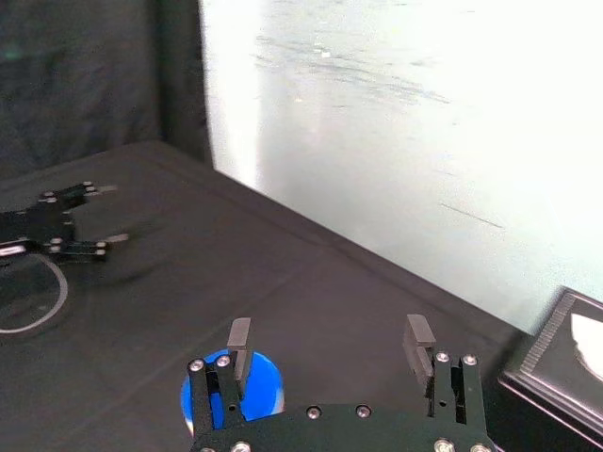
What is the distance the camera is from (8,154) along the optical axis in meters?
0.696

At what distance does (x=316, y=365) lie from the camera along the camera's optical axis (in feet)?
1.237

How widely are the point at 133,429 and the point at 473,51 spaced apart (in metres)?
0.651

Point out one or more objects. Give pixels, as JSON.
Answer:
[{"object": "blue cup", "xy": [261, 383]}]

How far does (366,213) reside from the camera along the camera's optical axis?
0.864 m

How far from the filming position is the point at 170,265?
0.505m

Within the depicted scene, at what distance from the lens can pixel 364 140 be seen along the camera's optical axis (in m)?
0.782

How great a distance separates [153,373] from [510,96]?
60.0 centimetres

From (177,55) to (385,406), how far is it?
82.6 cm

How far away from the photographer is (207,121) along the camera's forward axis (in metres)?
0.950

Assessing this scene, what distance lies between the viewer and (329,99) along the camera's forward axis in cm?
80.5

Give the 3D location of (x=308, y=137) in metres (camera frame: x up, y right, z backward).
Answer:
(0.231, 0.008, -0.902)

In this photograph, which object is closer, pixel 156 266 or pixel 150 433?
pixel 150 433

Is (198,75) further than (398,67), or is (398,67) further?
(198,75)

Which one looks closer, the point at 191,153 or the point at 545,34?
the point at 545,34

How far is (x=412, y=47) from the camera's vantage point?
2.054 ft

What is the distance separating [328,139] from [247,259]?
446mm

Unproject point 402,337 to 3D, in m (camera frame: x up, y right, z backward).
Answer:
(-0.115, 0.106, -0.404)
